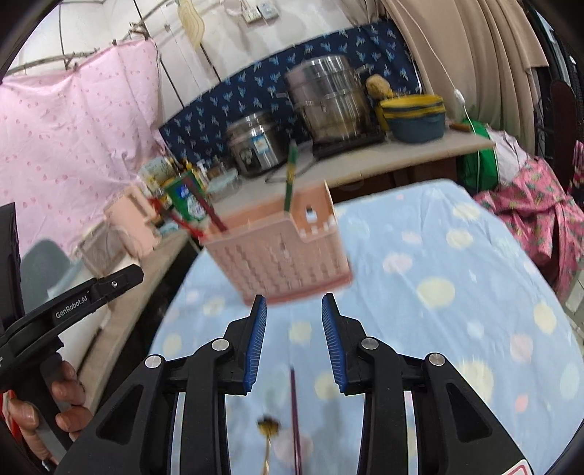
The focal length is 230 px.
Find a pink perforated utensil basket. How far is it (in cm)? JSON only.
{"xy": [272, 253], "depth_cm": 29.4}
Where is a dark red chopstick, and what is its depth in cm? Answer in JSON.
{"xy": [292, 375], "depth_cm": 24.6}
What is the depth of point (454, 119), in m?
0.755
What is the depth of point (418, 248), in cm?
32.6
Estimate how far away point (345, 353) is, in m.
0.075
